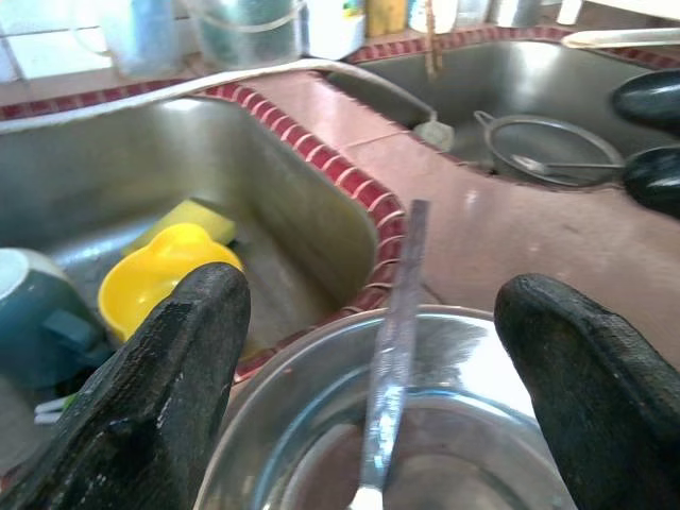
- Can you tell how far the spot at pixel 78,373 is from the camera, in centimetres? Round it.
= 33
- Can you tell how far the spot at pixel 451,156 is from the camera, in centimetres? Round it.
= 31
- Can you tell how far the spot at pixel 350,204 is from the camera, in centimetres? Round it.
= 29
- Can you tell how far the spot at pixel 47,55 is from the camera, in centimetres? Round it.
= 41
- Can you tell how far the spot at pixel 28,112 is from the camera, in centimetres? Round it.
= 36
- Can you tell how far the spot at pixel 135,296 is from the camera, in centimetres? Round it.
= 34
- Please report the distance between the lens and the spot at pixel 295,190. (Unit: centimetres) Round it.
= 35
